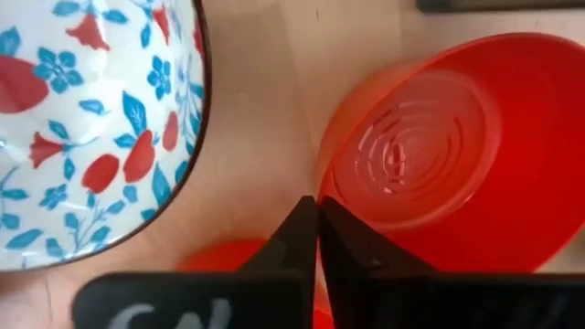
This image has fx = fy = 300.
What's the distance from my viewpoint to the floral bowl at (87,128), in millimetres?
108 millimetres, roughly.

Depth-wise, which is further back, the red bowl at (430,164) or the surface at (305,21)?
The red bowl at (430,164), it's more distant.

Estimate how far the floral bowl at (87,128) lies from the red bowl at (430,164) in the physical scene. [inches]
Best guess: 5.9 inches.

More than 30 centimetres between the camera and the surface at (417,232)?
No.

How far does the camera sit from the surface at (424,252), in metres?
Approximately 0.153 metres.

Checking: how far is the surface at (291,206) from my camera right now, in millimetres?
158 millimetres, roughly.

